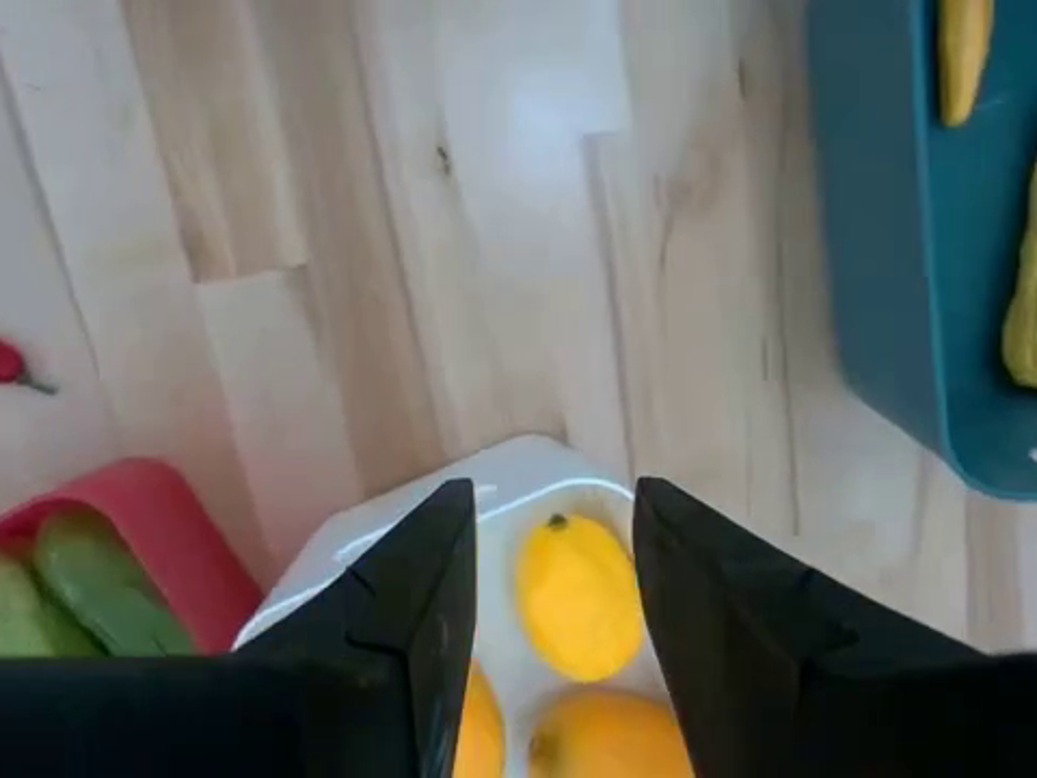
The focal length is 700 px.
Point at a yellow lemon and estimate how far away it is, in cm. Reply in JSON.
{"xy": [575, 595], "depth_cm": 26.4}
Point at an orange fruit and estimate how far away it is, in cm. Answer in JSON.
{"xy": [593, 733], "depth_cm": 28.1}
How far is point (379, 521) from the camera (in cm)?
25.0
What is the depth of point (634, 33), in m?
0.26
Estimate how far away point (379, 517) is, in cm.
25.7
